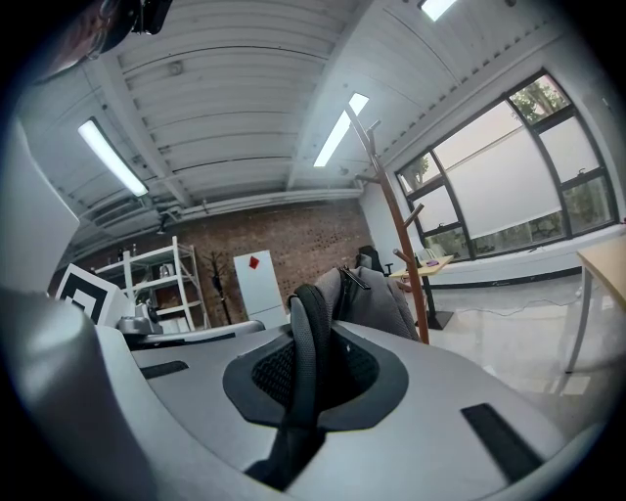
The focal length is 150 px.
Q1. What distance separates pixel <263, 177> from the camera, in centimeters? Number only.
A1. 248.3

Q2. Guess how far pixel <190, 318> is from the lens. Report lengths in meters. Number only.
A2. 1.527

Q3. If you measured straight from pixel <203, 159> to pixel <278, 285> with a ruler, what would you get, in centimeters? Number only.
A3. 237.5

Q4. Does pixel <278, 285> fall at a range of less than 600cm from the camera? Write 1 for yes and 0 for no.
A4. 1

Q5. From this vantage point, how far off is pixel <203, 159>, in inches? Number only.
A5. 61.9

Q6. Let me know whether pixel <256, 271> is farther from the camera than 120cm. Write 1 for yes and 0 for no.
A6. 1

